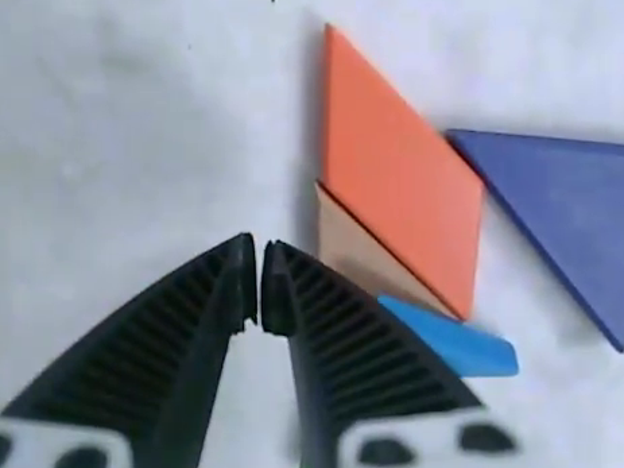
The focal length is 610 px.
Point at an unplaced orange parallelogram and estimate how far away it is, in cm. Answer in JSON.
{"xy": [398, 178], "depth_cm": 13.1}
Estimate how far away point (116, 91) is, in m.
0.14
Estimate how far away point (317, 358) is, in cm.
9.3
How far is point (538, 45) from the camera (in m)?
0.13
